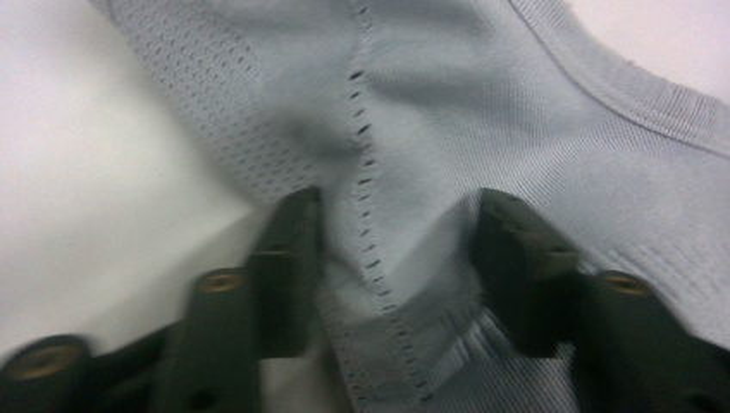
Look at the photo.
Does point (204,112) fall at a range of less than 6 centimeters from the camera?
no
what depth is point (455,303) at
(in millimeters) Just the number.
97
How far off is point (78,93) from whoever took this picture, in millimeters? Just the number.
119
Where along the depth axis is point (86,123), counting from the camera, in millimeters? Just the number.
116
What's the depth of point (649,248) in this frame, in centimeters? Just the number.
11.8
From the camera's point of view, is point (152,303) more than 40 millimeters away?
yes
